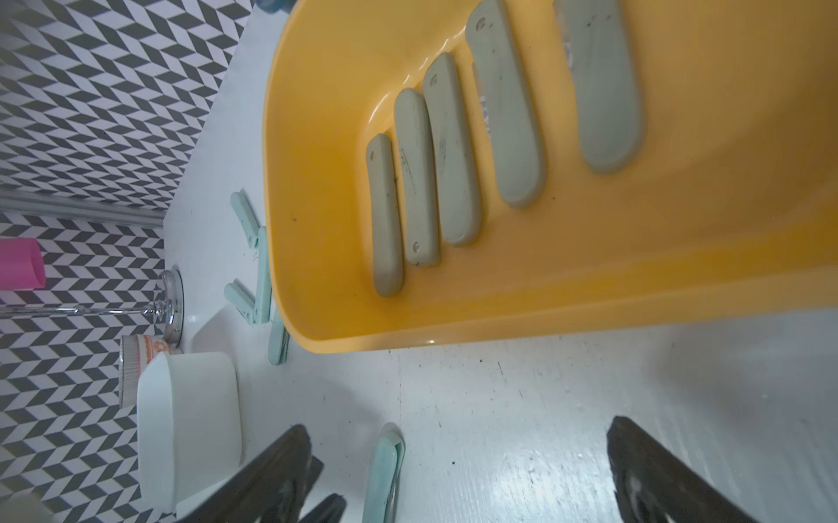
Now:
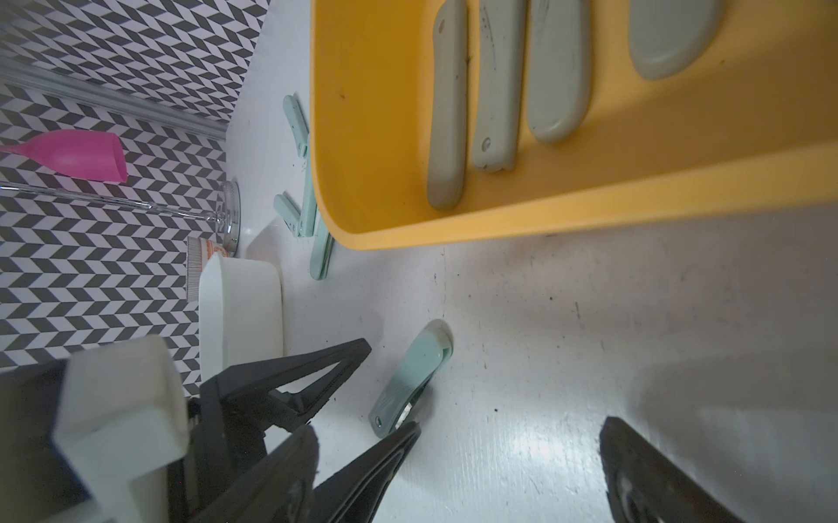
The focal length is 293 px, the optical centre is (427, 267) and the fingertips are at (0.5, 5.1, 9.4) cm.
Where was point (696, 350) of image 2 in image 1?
[578, 389]
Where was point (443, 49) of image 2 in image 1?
[375, 172]
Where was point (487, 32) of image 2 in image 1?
[406, 167]
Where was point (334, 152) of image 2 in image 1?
[291, 269]
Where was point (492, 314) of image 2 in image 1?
[439, 379]
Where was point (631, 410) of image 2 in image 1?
[547, 442]
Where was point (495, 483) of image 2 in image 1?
out of view
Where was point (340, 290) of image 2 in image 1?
[300, 368]
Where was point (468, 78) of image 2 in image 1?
[397, 192]
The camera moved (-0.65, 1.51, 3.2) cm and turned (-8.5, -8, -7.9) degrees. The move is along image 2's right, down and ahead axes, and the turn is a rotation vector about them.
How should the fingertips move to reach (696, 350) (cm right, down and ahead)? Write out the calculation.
Match in image 1: (578, 389)
Lens distortion: small
Without the rotation = (578, 389) rotated by (8.5, 8, 7.9) degrees = (607, 371)
Shift in x = 607 - 696 = -89 px
Pixels from centre = 607 - 427 = 180 px
Depth = (focal length * move right - pixels from centre * move ahead) / shift = (293 * (-0.65) - 180 * 3.2) / (-89) = (-190.45 - 576) / (-89) = -766.45 / (-89) = 8.6 cm
Right of the camera = (x - centre x) * depth / focal length = (696 - 427) * 8.6 / 293 = 7.9 cm
Down from the camera = (y - centre y) * depth / focal length = (350 - 267) * 8.6 / 293 = 2.4 cm
Offset = (right, down, depth) - fingertips = (7.9, 2.4, 8.6) - (0.5, 5.1, 9.4) = (7.4, -2.7, -0.8) cm
Would the fingertips close on that exact spot? no
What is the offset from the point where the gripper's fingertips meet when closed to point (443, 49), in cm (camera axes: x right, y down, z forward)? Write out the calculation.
Match in image 1: (375, 172)
Lens distortion: small, but non-square pixels can throw off triangulation
Depth ≈ 16.1 cm
Right of the camera ≈ 0.8 cm
Down from the camera ≈ -11.2 cm
Offset = (right, down, depth) - fingertips = (0.8, -11.2, 16.1) - (0.5, 5.1, 9.4) = (0.3, -16.3, 6.7) cm
Would the fingertips close on that exact spot? no
